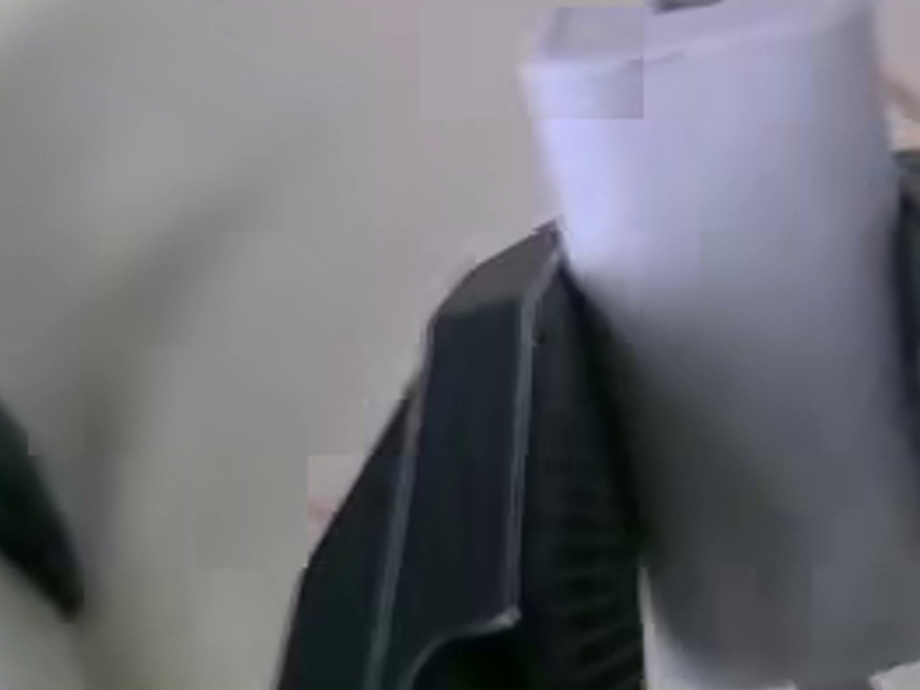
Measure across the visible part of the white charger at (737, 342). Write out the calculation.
Physical size ≈ 1.8 cm
Edges: (614, 365), (899, 312)
Size in pixels = √((899 - 614)² + (365 - 312)²) = 290 px
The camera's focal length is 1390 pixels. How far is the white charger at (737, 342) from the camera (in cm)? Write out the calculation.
Depth = focal length × physical size / size in pixels = 1390 × 1.8 / 290 = 8.6 cm
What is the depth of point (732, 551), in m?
0.086
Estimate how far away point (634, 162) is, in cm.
8.0
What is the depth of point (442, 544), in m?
0.066
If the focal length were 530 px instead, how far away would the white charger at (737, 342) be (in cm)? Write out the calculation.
Depth = focal length × physical size / size in pixels = 530 × 1.8 / 290 = 3.3 cm
